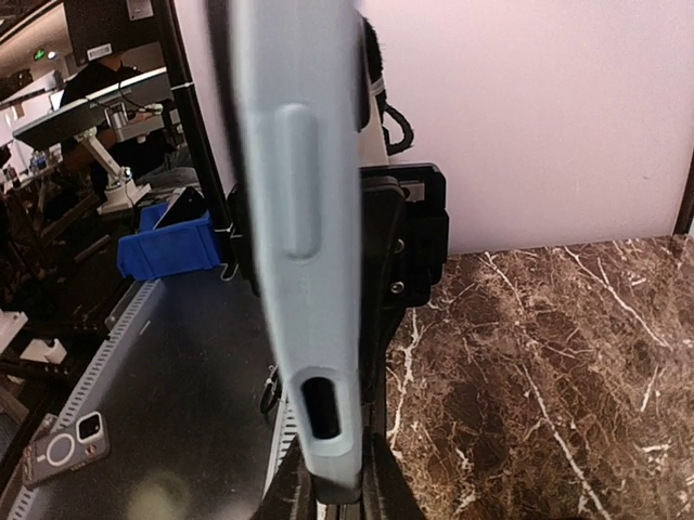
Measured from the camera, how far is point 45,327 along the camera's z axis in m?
0.615

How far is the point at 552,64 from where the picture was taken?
0.486 meters

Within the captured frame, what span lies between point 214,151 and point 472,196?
46.9 cm

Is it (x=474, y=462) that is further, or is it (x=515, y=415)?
(x=515, y=415)

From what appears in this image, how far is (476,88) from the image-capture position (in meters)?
0.526

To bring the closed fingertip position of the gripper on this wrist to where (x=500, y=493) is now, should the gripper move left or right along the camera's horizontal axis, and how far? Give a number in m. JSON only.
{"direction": "right", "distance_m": 0.164}

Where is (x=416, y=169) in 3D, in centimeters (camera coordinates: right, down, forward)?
(3.7, -4.2, 16.7)

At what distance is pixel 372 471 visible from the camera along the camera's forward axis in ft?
0.243

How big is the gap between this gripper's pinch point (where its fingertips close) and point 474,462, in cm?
32.5

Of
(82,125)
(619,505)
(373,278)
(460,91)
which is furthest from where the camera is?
(82,125)

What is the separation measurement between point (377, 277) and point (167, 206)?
764mm

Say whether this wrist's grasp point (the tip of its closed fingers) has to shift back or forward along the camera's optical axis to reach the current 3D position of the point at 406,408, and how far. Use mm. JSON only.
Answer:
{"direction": "forward", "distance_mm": 315}

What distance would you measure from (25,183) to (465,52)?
3505 mm

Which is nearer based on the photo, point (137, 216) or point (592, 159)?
point (592, 159)

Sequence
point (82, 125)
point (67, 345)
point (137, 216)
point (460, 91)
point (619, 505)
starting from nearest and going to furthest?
point (619, 505)
point (460, 91)
point (67, 345)
point (82, 125)
point (137, 216)

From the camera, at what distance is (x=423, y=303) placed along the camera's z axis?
0.185 metres

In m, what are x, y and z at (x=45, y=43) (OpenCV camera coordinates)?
(-3.648, -2.713, 3.084)

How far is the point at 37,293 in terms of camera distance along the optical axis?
7.092 feet

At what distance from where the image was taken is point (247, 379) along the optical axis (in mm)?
477

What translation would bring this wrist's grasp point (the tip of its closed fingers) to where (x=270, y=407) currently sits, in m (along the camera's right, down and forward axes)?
(-0.083, 0.130, 0.339)

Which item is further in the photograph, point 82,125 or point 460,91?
point 82,125

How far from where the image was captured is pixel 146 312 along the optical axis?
24.98 inches

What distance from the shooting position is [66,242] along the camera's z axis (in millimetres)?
3020

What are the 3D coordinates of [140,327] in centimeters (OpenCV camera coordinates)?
(-35.4, 12.1, 60.0)

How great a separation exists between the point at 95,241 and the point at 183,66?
9.986 ft

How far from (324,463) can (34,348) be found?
831mm

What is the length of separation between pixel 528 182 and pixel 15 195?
11.306 ft
